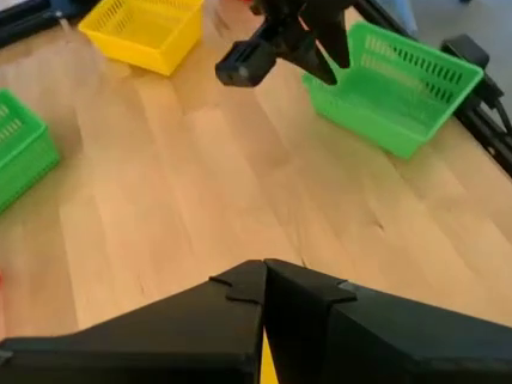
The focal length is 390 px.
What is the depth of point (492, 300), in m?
0.35
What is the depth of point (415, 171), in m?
0.42
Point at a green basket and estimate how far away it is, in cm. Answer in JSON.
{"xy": [401, 89], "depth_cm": 47.4}
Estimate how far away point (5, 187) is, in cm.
48.3
